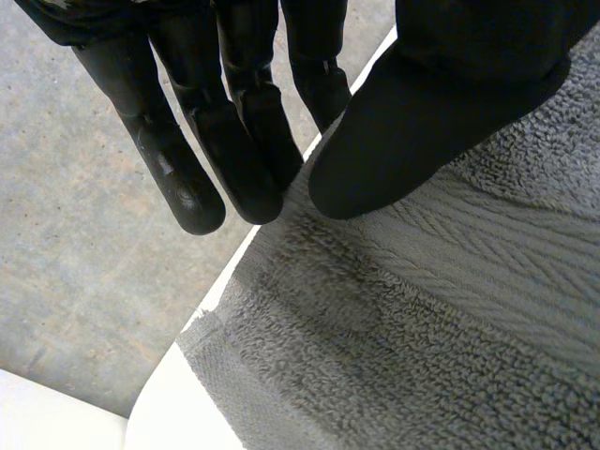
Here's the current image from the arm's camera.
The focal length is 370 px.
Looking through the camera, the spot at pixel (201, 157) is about 508 mm away.
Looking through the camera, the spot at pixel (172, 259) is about 512 mm away.
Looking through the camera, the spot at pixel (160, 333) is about 519 mm away.
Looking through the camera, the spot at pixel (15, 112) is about 427 mm away.
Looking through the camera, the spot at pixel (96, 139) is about 460 mm away.
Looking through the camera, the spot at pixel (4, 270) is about 442 mm away.
